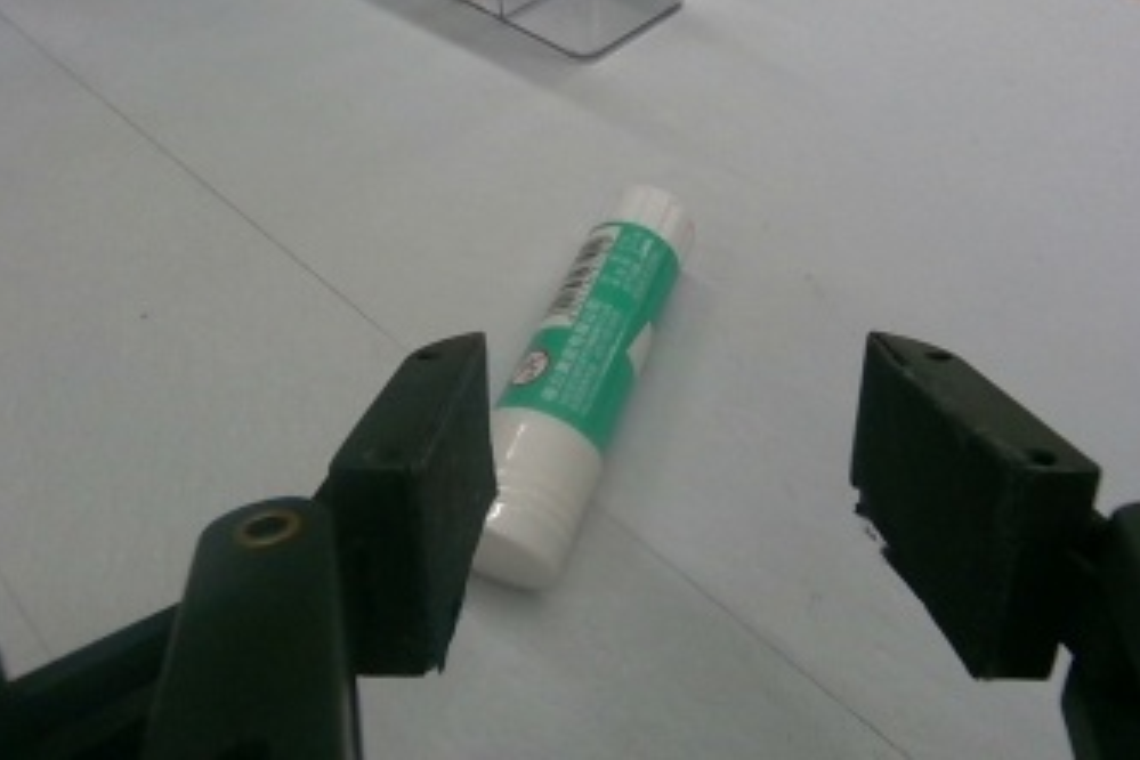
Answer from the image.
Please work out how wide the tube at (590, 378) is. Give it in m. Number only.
0.023
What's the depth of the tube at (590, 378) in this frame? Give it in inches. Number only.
6.0
